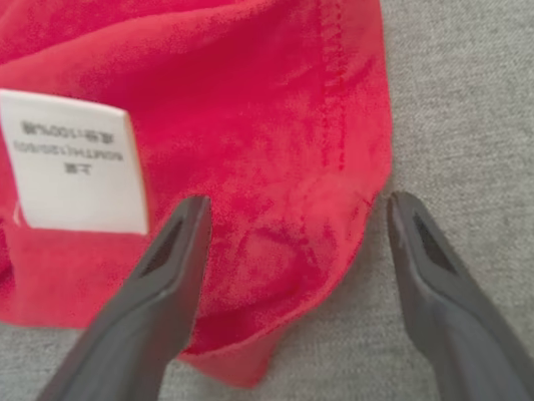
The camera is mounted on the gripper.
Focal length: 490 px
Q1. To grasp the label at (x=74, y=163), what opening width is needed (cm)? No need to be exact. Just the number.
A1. 3

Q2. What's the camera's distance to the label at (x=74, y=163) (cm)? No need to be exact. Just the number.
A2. 10

